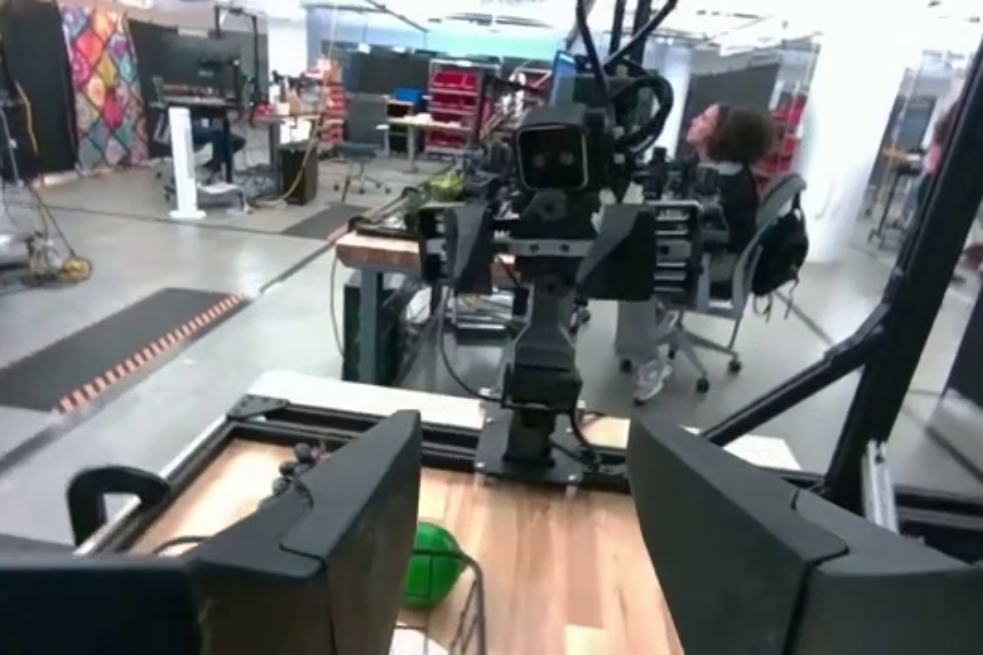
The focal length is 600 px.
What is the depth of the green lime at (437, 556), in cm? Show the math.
True size ~ 6.7 cm
Edge pixels: (427, 605), (444, 529)
Size in pixels = sqrt((444 - 427)**2 + (605 - 529)**2) = 78 px
Depth = focal length * true size / size in pixels = 600 * 6.7 / 78 = 51.5 cm
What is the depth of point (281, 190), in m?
5.447
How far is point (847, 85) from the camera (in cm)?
427.9
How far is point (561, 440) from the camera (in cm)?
71.3
